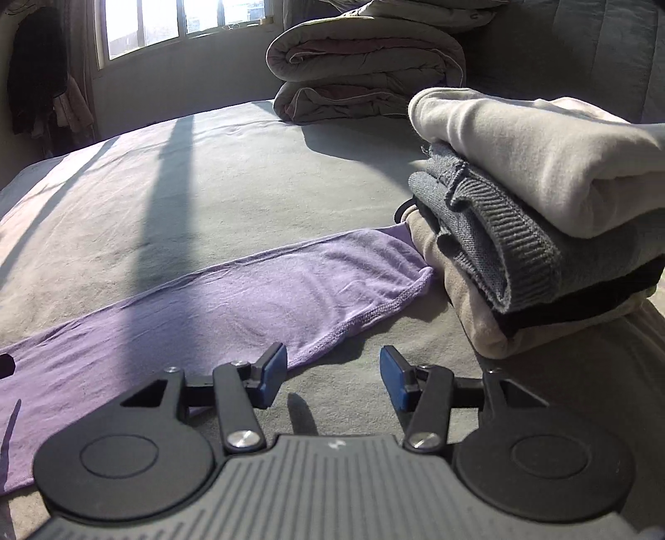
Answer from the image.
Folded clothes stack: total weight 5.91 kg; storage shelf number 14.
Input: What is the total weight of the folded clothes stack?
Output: The folded clothes stack has a total weight of 5.91 kg.
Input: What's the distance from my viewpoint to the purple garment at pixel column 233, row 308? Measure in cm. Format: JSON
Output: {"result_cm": 22.0}
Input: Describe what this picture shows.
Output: A dark gripper with two blue-tipped fingers faces a purple piece of fabric spread on a pale bed, with a stack of folded clothes on the right and folded bedding and a window behind.
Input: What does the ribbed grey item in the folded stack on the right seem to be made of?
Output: It seems to be made of a soft knitted fabric.
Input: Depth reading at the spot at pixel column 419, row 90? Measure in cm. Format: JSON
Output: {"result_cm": 65.8}
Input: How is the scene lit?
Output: Bright daylight comes in from a window at the back, casting long shadows while parts of the room stay dim.
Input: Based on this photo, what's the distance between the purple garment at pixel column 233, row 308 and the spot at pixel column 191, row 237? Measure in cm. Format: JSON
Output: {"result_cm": 12.6}
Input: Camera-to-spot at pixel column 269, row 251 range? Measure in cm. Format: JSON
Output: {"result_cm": 27.2}
